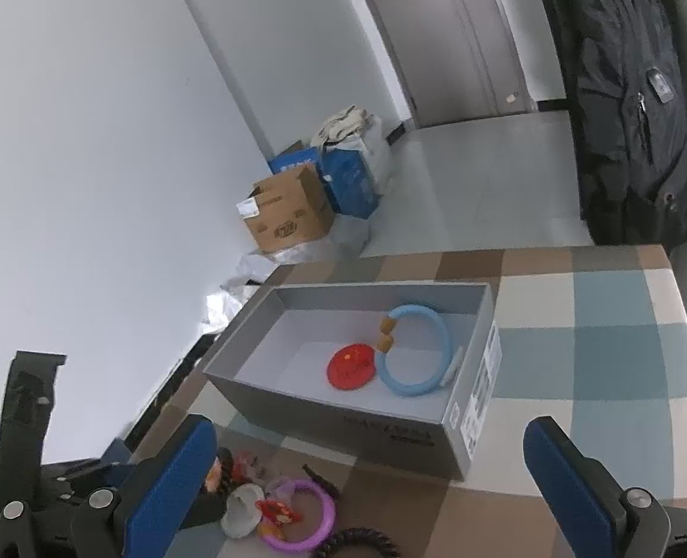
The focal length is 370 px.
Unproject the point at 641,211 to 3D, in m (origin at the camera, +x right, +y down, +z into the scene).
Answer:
(0.345, -0.089, 0.324)

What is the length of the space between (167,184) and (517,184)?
1.260 meters

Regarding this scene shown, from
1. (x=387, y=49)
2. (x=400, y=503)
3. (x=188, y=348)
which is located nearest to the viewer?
(x=400, y=503)

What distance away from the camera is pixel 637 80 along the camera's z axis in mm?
250

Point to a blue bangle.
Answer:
[416, 350]

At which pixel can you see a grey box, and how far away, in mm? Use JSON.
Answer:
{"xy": [338, 416], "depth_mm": 179}

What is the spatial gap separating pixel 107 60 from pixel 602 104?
1270 millimetres

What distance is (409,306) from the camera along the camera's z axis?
238mm

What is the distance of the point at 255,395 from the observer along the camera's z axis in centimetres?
22.1

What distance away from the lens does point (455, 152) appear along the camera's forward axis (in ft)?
5.952

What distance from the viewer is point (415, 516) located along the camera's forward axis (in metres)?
0.165

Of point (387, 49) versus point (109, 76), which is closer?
point (109, 76)

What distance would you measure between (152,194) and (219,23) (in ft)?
2.645

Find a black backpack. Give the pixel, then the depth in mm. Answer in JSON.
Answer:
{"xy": [634, 94], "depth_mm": 260}

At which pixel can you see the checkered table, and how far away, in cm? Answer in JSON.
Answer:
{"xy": [571, 350], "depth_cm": 20.5}

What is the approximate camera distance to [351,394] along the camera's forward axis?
257mm

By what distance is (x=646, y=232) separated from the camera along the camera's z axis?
33.4cm

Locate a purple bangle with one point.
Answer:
[302,515]

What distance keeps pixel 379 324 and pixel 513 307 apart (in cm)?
10.6

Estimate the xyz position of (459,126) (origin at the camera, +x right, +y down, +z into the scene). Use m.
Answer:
(0.735, -1.010, 2.190)

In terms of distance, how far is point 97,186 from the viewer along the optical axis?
2.897ft

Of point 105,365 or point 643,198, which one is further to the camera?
point 105,365

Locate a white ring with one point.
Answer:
(243, 512)
